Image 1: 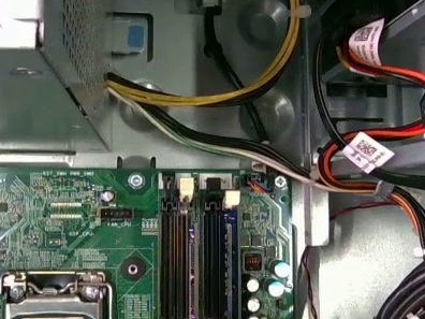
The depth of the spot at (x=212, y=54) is 231 millimeters.
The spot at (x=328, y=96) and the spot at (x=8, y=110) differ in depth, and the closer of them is the spot at (x=8, y=110).
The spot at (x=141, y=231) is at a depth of 206 millimeters.
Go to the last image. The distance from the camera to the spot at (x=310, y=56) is 234 millimeters.
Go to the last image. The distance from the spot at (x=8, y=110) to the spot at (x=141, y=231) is 106 millimeters.
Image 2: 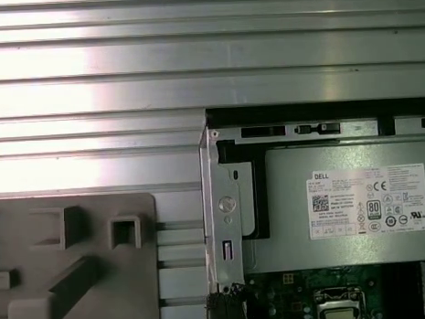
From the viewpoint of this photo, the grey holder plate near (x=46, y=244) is 339 millimeters away.
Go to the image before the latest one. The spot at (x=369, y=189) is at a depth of 202 millimeters.
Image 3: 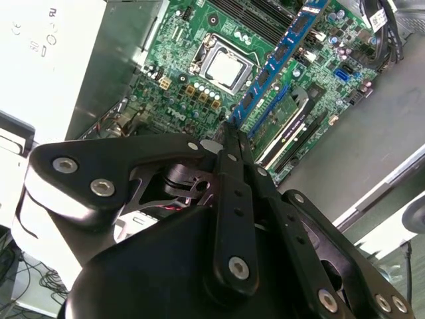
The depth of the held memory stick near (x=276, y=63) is 164 millimeters.
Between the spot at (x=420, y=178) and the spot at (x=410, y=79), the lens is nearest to the spot at (x=420, y=178).
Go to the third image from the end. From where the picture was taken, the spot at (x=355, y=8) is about 176 millimeters away.
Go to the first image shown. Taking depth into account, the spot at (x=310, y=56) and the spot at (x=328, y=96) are 23 millimeters apart.
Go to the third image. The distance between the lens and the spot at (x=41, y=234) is 74 millimeters.
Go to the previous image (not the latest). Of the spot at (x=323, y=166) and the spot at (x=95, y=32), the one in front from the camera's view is the spot at (x=323, y=166).
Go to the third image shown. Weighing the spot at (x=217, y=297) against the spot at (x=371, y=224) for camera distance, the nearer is the spot at (x=217, y=297).
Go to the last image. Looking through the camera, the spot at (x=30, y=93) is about 197 millimeters away.
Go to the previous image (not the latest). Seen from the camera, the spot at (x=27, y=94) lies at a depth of 376 millimeters.
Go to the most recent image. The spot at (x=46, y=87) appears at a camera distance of 193 millimeters.
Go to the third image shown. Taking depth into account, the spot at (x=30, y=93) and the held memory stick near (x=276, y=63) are 180 millimeters apart.
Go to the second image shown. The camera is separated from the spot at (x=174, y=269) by 374 millimeters.
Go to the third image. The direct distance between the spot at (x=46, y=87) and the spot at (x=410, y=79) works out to 329 millimeters.
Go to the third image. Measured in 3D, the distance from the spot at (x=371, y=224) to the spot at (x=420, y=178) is 52 millimeters.
